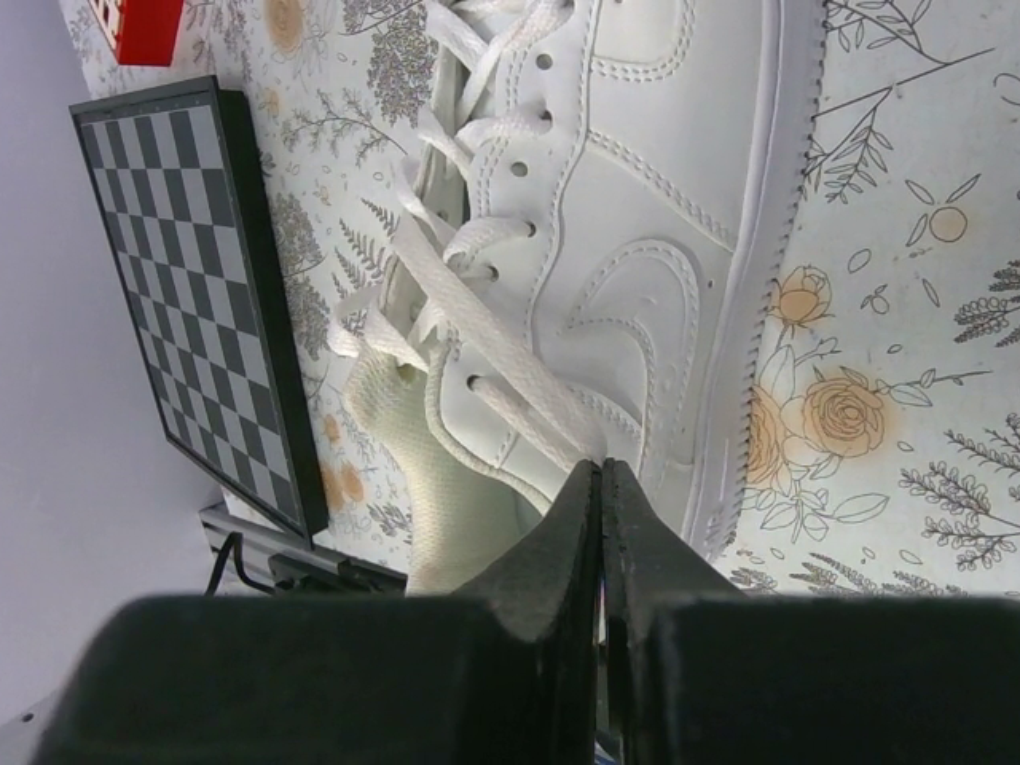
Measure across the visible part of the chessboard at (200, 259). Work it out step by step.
Actual span ~ 31.7 cm
Opposite edges: (153, 87), (271, 518)
Span in the image = sqrt((271 - 153)**2 + (518 - 87)**2) = 447 px
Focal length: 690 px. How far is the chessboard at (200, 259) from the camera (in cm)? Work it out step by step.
Distance = focal length * actual span / span in the image = 690 * 31.7 / 447 = 48.9 cm
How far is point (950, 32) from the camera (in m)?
0.17
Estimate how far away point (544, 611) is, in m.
0.07
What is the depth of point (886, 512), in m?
0.21
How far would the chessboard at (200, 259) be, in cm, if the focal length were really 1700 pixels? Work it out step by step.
Distance = focal length * actual span / span in the image = 1700 * 31.7 / 447 = 120.6 cm
